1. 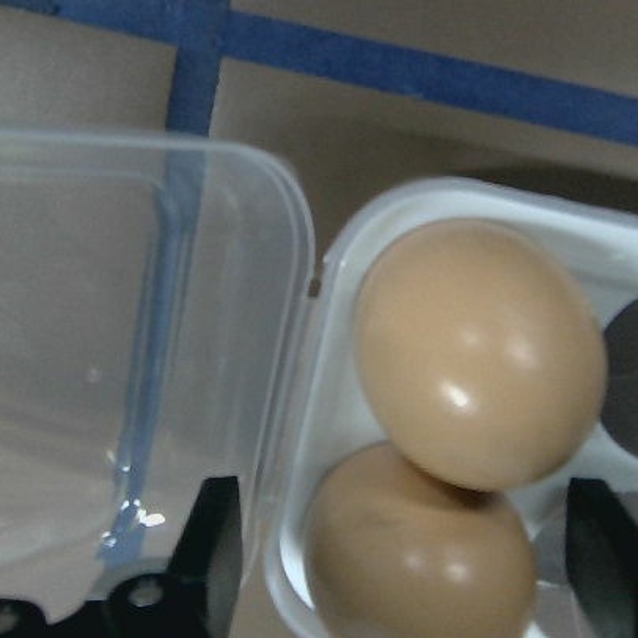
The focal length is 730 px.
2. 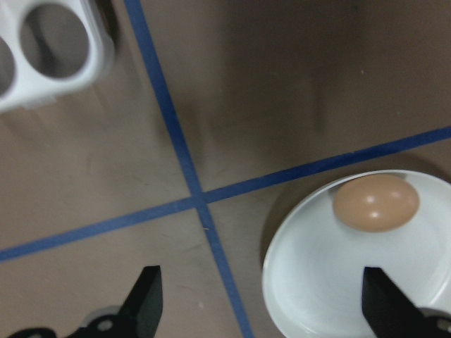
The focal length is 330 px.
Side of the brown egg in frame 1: right.
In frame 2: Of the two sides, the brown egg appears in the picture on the right.
